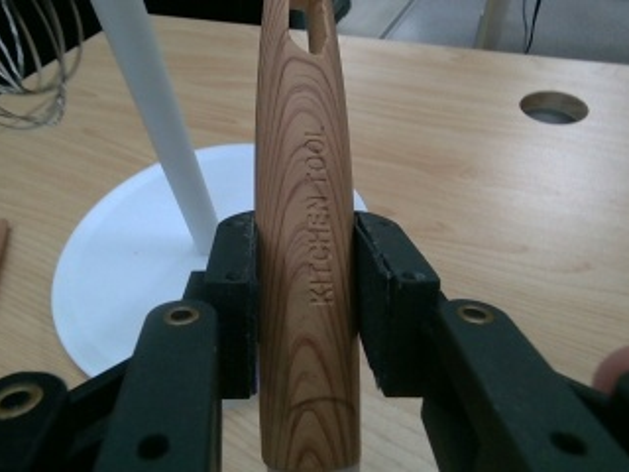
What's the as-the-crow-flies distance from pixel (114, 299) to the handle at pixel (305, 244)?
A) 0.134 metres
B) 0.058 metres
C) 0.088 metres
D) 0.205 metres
D
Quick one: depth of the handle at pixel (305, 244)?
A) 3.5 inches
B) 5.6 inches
A
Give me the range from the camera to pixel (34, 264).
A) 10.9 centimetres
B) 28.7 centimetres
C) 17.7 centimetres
B
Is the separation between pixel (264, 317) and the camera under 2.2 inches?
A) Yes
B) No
B
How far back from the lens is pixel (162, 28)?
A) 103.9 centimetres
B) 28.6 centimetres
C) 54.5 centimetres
C
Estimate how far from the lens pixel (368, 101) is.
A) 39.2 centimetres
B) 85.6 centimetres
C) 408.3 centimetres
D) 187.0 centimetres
A
